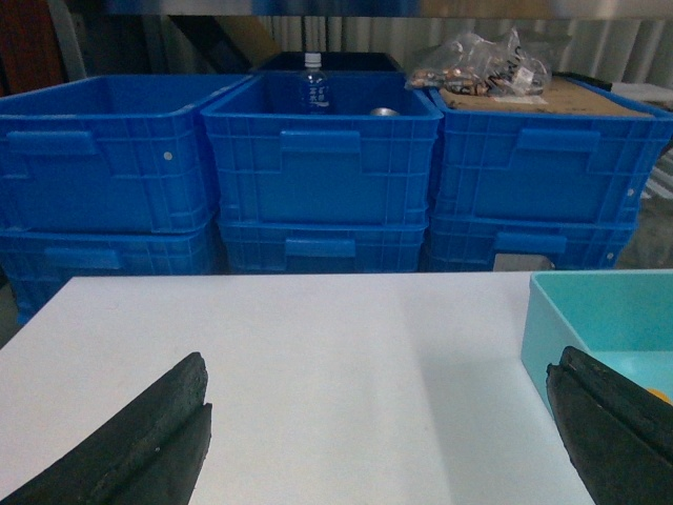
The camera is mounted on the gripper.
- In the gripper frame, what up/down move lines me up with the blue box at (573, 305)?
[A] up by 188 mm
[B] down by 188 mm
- B
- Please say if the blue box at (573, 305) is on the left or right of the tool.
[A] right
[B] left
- A
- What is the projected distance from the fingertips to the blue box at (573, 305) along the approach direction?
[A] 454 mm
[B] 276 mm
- B
